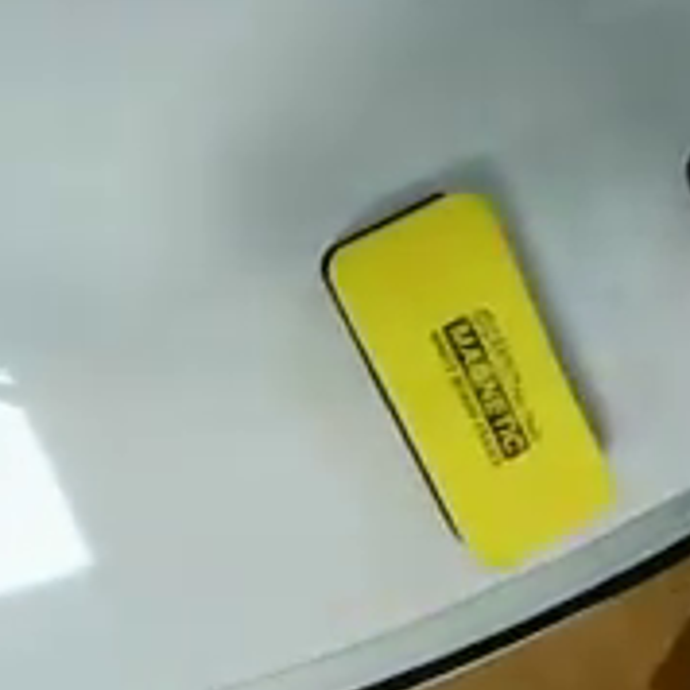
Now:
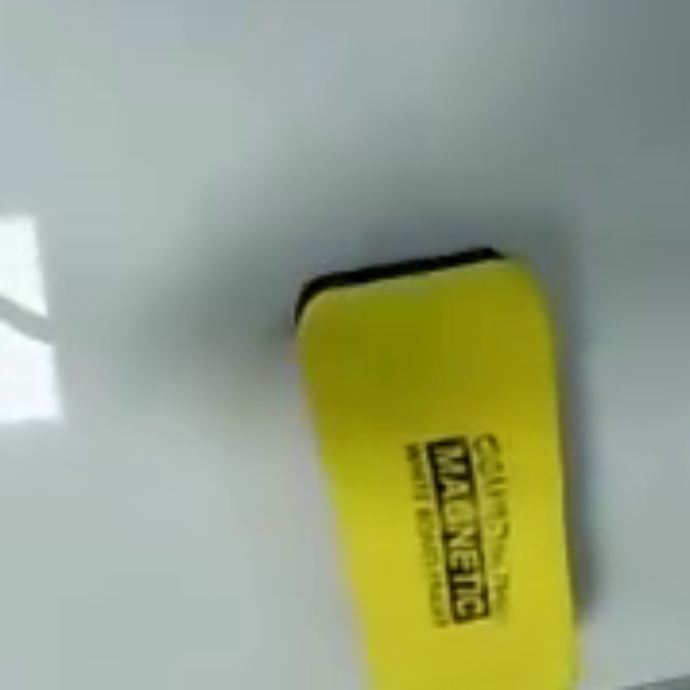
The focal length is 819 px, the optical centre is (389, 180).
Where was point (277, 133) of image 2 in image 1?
[273, 155]
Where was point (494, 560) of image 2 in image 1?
[517, 401]
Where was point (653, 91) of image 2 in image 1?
[522, 50]
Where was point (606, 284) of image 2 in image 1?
[532, 194]
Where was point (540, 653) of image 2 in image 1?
[578, 471]
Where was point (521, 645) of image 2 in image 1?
[561, 468]
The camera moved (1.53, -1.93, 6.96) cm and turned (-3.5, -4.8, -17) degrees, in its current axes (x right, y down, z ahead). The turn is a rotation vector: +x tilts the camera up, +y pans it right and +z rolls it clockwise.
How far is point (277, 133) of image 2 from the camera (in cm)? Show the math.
In image 1: (273, 155)
Lens distortion: small
With the camera's turn undone = (273, 155) rotated by (3.5, 4.8, 17) degrees = (361, 83)
Shift in x = 361 − 277 = 84 px
Pixels from centre = 361 − 389 = -28 px
Depth = (focal length × move right − pixels from centre × move ahead) ÷ shift = (819 × 1.53 − (-28) × 6.96) ÷ 84 = (1253.07 − (-194.88)) ÷ 84 = 1447.95 ÷ 84 = 17.2 cm
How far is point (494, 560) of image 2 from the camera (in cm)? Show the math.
In image 1: (517, 401)
Lens distortion: too large to triangulate
Estimated depth ≈ 15.9 cm
